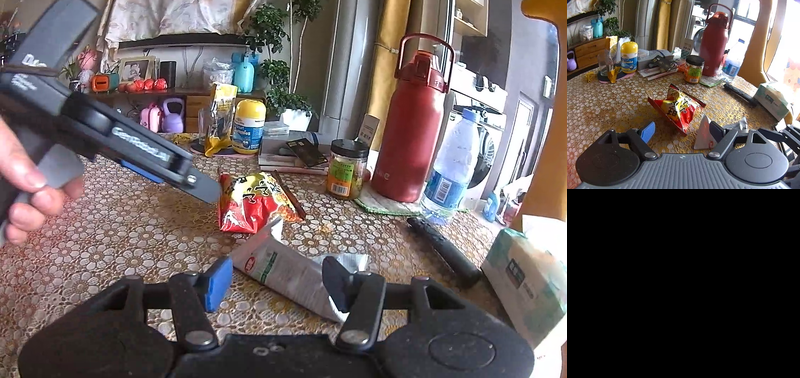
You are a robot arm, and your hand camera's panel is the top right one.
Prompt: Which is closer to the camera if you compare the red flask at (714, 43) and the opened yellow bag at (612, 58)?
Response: The opened yellow bag

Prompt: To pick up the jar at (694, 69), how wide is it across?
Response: 0.054 m

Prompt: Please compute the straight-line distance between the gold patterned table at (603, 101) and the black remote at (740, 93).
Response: 0.424 m

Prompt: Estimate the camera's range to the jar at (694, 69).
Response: 0.320 m

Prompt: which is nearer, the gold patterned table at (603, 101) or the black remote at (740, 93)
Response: The gold patterned table

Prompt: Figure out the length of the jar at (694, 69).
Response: 0.091 m

